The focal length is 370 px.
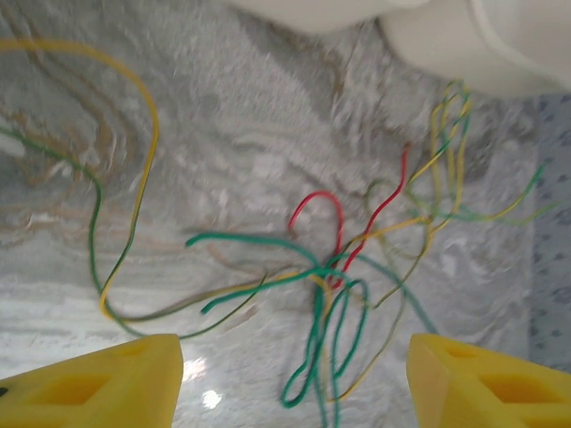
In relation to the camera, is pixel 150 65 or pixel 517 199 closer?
pixel 150 65

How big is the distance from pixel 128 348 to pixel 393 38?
0.891 ft

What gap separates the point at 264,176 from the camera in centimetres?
22.1

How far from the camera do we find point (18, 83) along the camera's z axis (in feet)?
0.481

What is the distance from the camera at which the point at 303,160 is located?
240 millimetres

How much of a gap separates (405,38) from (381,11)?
0.286ft

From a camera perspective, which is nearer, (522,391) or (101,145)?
(522,391)

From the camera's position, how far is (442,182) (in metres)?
0.346

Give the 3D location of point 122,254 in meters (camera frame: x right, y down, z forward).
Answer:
(-0.077, 0.019, 0.173)

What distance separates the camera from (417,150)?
31.8 centimetres

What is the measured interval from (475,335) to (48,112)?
17.29 inches

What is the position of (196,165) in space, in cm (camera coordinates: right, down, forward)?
(-4.7, -2.5, 19.5)

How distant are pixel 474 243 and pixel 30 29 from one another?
406 millimetres

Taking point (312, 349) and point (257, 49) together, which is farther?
point (312, 349)

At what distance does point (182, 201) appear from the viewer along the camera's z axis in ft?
0.625

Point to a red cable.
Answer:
[319, 192]

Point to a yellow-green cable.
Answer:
[145,168]

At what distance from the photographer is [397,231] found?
305mm

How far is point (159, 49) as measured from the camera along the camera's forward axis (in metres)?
0.180
